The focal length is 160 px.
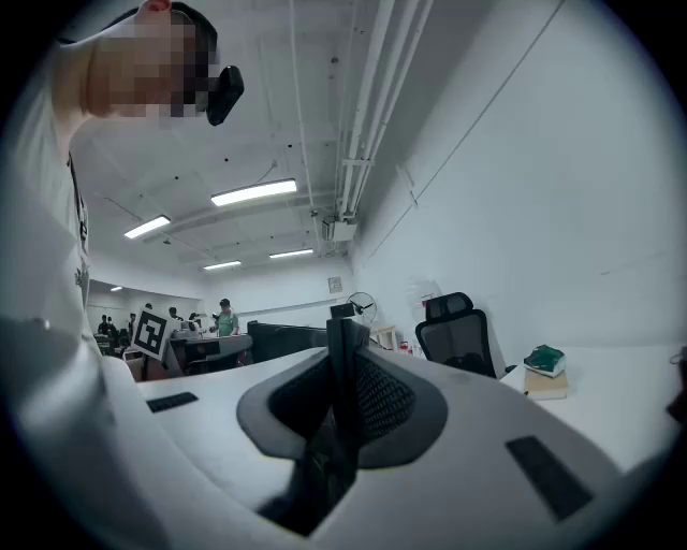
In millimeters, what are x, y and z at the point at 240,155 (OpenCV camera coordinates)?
(-1657, -1837, 1962)

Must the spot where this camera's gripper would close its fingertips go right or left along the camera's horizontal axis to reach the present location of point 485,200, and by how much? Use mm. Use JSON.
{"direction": "right", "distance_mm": 919}

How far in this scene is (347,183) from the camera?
6.573 feet

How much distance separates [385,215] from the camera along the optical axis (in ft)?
7.859

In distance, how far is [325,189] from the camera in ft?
10.097

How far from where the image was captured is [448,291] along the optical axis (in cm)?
135.1

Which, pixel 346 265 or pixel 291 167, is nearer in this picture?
pixel 291 167

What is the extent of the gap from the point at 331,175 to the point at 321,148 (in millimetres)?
623

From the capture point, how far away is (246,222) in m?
3.468

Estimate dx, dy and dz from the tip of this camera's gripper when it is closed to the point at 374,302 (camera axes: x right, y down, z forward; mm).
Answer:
(686, 692, 3707)

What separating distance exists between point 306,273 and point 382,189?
12.863 ft

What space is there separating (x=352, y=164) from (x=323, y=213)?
1.985 metres

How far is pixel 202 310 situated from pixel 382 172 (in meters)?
6.930

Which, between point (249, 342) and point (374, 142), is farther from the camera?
point (374, 142)

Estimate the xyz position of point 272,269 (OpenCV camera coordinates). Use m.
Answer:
(-2.553, -0.081, 5.312)

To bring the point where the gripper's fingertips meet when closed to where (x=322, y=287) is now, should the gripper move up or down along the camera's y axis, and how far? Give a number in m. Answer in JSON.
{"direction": "down", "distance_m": 0.489}

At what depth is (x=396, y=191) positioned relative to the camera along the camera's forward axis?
191.3cm

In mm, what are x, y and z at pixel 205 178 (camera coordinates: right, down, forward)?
(-2491, -1645, 2096)

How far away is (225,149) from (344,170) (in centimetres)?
189.2

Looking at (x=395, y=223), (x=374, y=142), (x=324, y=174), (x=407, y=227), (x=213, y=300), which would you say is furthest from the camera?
(x=213, y=300)

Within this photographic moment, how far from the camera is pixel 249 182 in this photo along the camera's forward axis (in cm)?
251.1

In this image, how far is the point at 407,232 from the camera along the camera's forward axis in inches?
74.39

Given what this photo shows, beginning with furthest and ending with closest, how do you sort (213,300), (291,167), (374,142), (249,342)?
(213,300)
(291,167)
(374,142)
(249,342)

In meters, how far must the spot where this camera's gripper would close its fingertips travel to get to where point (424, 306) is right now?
1.580

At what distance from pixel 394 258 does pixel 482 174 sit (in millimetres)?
1691

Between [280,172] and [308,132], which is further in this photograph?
[280,172]

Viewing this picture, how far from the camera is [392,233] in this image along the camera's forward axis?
2317 millimetres
